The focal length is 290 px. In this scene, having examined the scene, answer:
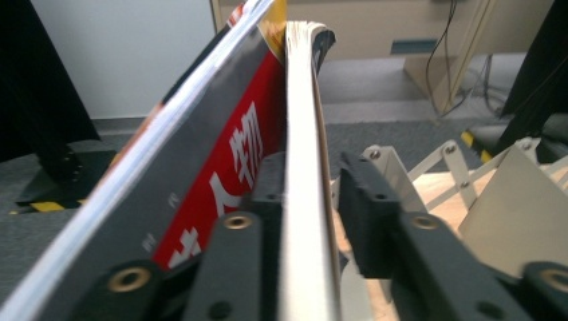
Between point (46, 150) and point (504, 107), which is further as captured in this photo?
point (504, 107)

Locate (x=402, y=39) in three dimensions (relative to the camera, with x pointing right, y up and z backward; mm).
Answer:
(551, 568, -1354)

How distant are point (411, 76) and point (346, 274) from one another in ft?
6.23

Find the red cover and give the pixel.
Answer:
[227,177]

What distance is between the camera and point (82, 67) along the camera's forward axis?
1.35 metres

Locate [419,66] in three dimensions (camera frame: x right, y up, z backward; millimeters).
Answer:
(837, 586, -1792)

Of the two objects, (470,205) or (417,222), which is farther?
(470,205)

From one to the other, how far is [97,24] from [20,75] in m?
0.35

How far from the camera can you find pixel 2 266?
103.4 centimetres

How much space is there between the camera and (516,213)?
253 millimetres

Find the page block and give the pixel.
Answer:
[303,134]

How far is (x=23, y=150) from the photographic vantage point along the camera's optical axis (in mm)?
1357

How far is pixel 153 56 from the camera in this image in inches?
52.54

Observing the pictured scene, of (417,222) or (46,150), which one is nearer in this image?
(417,222)

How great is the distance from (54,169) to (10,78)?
409 millimetres

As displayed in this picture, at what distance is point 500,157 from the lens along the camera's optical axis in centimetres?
26.1

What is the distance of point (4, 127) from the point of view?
1.25 meters

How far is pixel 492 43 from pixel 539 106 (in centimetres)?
38.4

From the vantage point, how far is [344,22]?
1.28m
